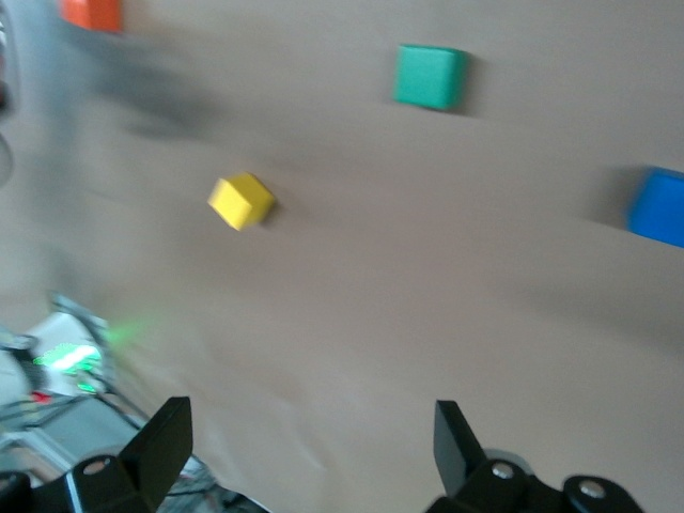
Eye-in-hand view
Relative to the gripper's current aim, how far over and up or down is the yellow cube near column 243, row 202? (Unit: metres) Leave out the unit. Count right and down as positive. Answer: (-0.114, -0.088)
How far is the yellow cube near column 243, row 202 from where the picture was taken? (Unit: metres) Leave out the unit. Answer: 0.525
